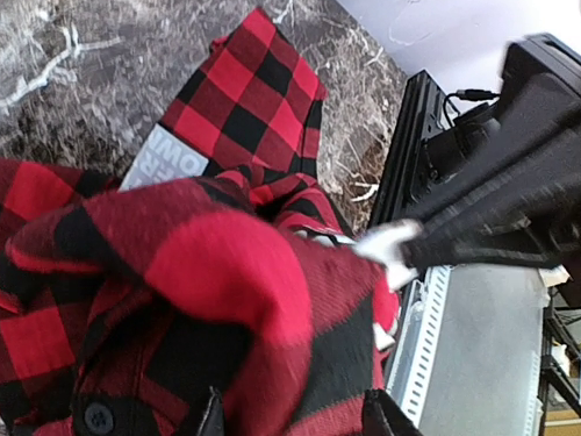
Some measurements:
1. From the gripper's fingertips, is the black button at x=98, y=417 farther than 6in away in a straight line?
no
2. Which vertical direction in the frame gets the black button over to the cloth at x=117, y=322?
up
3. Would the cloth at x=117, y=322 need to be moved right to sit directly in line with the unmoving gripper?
yes
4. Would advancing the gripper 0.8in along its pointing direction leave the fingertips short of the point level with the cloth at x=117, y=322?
yes
